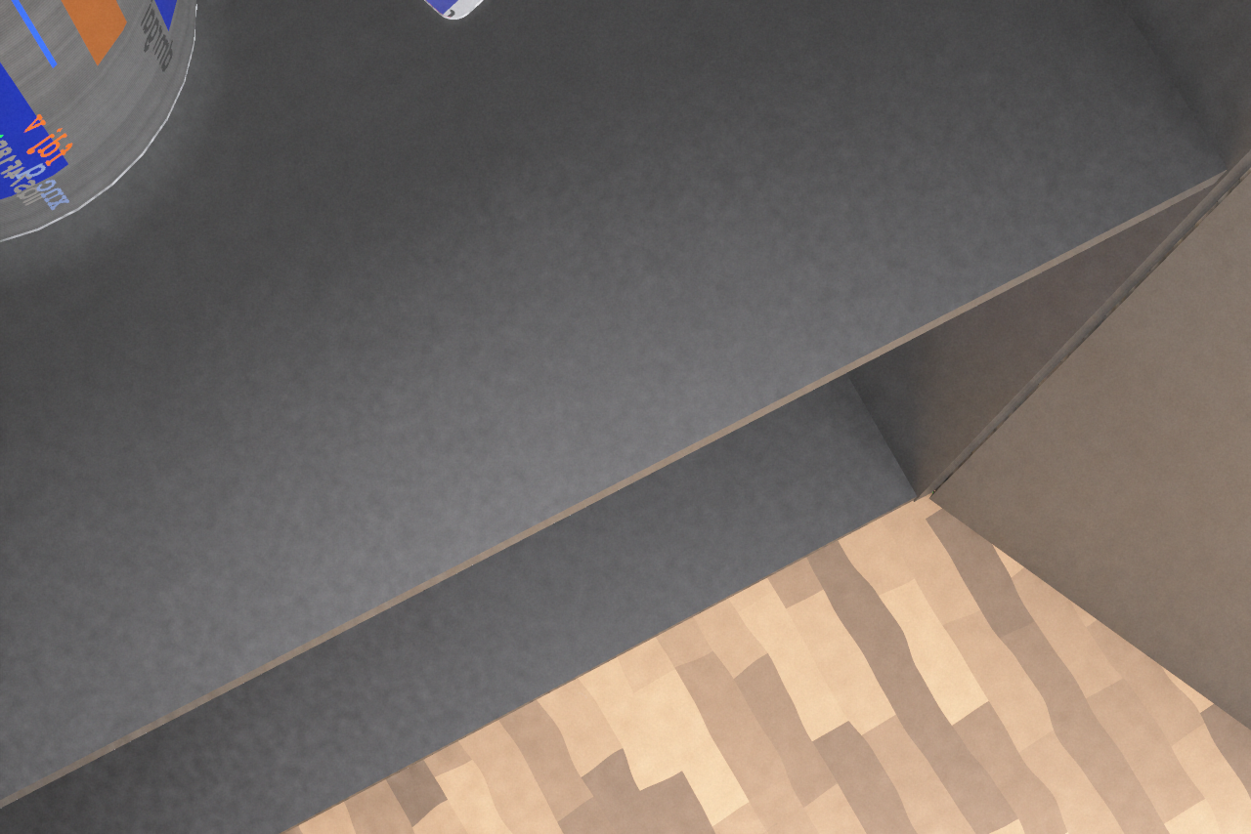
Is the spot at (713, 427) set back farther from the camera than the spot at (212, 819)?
no
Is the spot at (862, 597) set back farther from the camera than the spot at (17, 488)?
yes
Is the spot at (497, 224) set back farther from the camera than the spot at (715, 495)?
no
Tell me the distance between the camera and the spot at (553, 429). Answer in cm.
Around 28.4 cm.
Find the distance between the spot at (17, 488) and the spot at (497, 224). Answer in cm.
Estimated: 8.1 cm.
